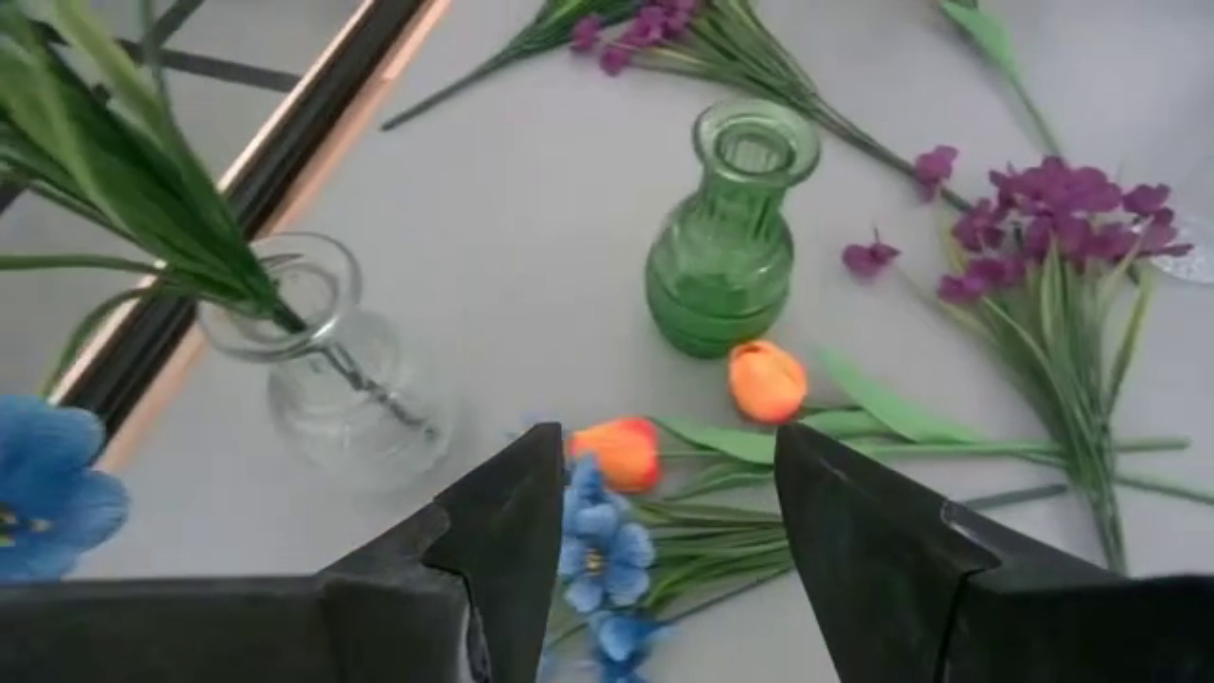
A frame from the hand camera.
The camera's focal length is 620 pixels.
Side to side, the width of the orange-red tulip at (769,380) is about 39 millimeters.
